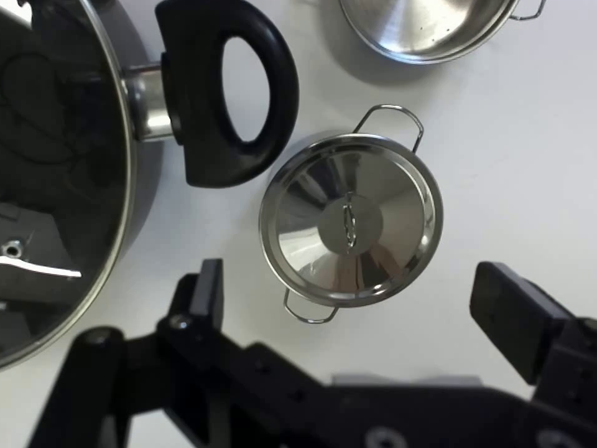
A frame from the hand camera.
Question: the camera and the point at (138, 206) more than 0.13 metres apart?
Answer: yes

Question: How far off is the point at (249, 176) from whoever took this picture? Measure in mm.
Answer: 207 millimetres

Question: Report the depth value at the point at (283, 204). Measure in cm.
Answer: 25.3 centimetres

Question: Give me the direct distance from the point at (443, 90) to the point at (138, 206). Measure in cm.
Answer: 20.2 centimetres

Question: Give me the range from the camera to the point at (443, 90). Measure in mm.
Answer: 298 millimetres

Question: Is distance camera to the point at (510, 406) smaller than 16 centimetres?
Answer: yes

